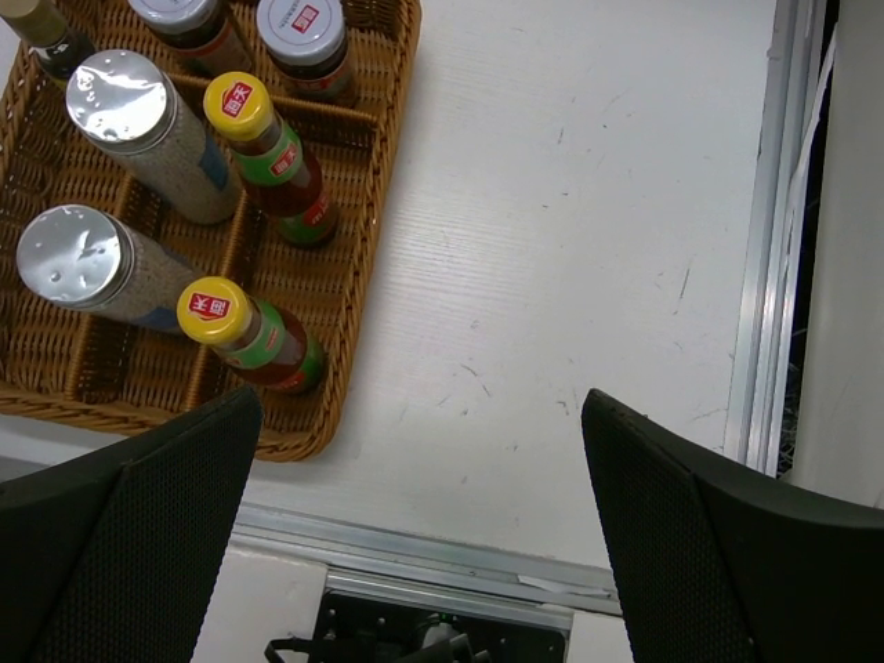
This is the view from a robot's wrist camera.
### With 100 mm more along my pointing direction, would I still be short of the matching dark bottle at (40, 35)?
Yes

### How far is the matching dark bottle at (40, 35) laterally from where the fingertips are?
Left: 24.2 cm

